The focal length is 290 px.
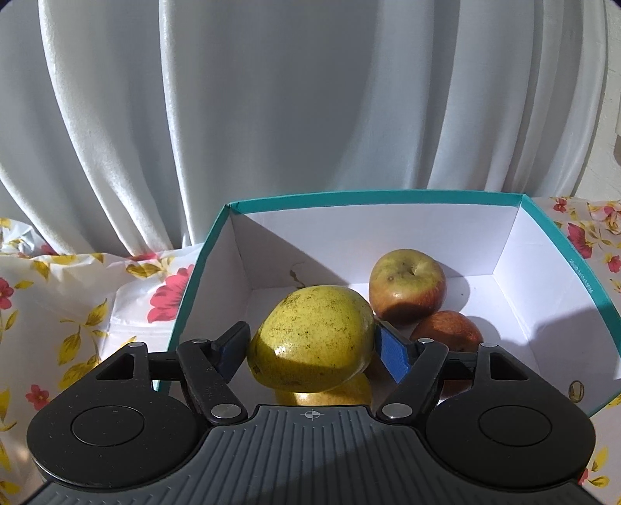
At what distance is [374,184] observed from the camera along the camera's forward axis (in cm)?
38.6

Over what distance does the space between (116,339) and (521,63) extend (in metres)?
0.619

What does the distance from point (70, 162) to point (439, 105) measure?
49.1cm

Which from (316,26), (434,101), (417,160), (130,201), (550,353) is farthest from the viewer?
(417,160)

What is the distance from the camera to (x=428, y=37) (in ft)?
0.794

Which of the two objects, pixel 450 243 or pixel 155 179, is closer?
pixel 450 243

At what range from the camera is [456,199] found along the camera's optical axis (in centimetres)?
23.0

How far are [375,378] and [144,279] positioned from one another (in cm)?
28.0

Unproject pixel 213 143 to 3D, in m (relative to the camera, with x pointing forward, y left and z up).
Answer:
(0.277, 0.103, 0.119)

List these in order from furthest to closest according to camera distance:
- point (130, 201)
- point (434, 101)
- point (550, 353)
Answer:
point (434, 101), point (130, 201), point (550, 353)

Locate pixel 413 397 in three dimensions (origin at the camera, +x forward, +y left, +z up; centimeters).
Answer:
(6.5, -2.6, -3.6)

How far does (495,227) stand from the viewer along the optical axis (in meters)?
0.245

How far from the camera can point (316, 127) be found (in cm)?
31.4

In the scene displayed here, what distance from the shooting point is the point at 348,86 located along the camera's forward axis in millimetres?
288

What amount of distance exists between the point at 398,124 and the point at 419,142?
0.041 m

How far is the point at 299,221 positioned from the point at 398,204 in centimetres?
8.5

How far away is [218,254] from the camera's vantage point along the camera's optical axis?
21.6cm

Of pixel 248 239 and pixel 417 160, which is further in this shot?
pixel 417 160

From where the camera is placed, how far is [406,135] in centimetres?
33.6

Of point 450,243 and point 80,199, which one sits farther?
point 80,199

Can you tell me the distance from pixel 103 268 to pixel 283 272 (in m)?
0.217

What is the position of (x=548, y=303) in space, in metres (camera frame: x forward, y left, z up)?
(0.194, -0.214, -0.042)

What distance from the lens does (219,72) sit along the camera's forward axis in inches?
8.93
